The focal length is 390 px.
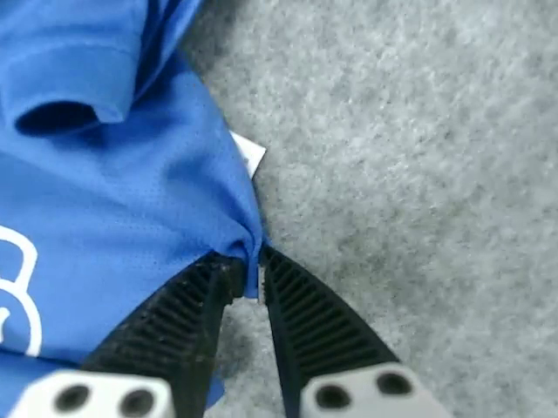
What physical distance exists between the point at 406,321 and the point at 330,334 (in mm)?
59

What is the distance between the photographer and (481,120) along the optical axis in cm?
11.3

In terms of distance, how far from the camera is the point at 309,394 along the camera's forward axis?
0.242 feet

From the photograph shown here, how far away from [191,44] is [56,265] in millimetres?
77

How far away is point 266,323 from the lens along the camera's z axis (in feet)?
0.455

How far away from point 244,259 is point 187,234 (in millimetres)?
19

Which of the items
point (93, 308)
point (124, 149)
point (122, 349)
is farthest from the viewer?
point (93, 308)

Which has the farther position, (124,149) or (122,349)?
(124,149)

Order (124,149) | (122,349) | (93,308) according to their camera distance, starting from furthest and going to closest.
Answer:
(93,308)
(124,149)
(122,349)

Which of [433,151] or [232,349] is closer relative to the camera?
[433,151]

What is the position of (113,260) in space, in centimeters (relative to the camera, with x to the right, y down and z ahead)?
(-4.9, 1.7, 12.1)

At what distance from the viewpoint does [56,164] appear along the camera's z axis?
0.341 feet

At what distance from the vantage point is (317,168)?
0.119m

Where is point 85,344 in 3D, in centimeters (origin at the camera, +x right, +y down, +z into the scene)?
(-6.2, 4.6, 13.0)

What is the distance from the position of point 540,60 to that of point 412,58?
0.114 ft

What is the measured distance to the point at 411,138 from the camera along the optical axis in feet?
0.377

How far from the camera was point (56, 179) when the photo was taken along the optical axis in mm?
110

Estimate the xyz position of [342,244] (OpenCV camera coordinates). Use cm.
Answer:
(2.2, 1.3, 12.8)

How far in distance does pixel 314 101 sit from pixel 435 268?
0.223ft

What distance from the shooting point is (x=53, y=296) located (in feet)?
0.408

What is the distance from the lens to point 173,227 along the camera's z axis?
0.114 meters

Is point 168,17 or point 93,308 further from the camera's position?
point 93,308
